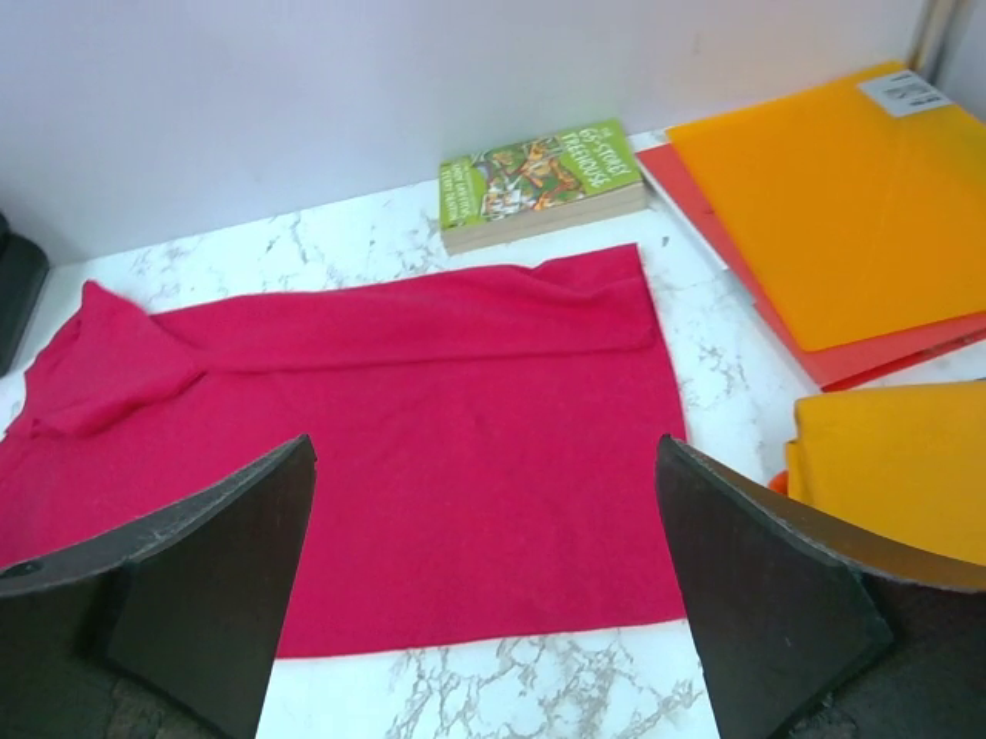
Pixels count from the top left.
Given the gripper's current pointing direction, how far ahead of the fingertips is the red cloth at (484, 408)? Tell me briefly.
Approx. 20.7 cm.
